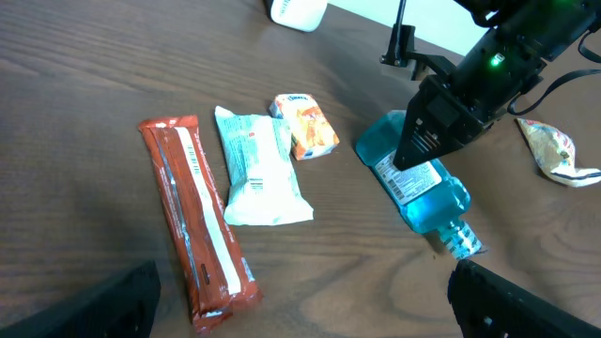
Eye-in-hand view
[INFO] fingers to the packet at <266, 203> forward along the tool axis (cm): 14
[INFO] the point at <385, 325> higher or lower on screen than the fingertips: lower
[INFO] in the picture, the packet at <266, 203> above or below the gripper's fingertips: above
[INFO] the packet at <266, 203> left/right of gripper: left
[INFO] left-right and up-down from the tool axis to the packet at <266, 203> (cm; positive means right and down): (-3, 6)
